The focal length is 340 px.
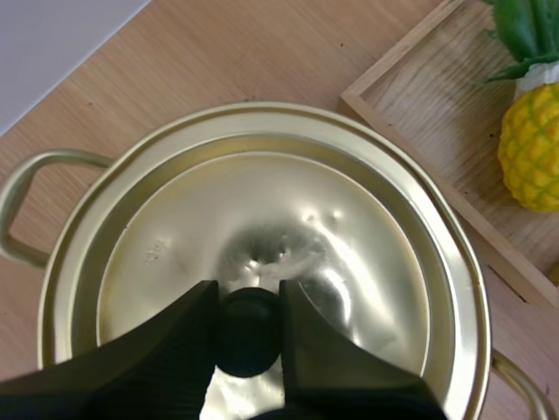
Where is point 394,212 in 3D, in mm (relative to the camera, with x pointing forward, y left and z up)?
(146, -47, -2)

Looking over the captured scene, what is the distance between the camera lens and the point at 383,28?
23.4 centimetres

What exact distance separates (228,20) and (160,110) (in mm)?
82

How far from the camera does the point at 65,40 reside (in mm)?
216

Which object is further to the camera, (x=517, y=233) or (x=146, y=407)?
(x=517, y=233)

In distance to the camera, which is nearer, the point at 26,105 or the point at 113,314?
the point at 113,314

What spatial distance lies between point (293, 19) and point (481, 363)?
233 millimetres

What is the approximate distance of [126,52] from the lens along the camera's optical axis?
245mm

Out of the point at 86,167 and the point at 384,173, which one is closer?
the point at 384,173

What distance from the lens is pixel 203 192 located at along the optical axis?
14.7 centimetres

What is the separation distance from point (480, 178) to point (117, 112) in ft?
0.813

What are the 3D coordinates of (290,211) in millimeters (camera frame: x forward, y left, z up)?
(144, -2, -1)

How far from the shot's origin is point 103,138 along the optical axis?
23.8cm

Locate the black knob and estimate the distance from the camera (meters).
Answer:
(248,331), 0.116 meters

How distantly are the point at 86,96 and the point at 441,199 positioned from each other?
245 millimetres

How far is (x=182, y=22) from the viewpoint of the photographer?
0.245 m

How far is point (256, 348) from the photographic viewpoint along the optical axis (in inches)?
4.52

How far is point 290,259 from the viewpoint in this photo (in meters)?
0.141
